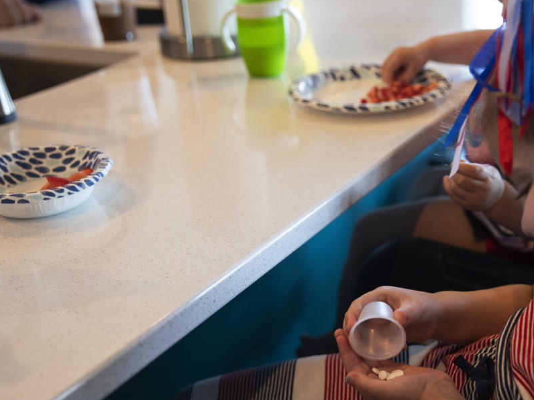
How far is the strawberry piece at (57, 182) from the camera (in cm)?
87.4
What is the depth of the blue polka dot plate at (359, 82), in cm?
125.7
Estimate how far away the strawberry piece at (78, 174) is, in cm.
89.3
